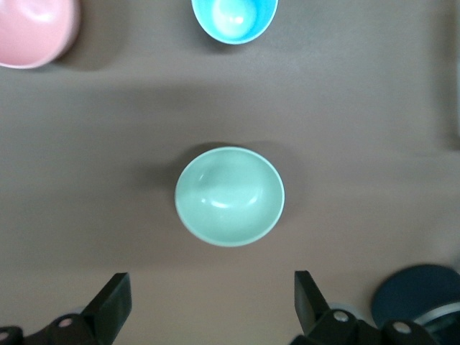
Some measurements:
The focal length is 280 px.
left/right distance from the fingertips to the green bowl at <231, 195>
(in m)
Right by 0.012 metres.
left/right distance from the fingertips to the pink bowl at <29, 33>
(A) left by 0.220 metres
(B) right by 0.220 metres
A
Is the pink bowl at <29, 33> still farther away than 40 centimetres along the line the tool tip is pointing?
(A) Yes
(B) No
B
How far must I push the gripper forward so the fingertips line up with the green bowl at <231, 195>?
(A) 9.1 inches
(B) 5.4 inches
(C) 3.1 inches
A
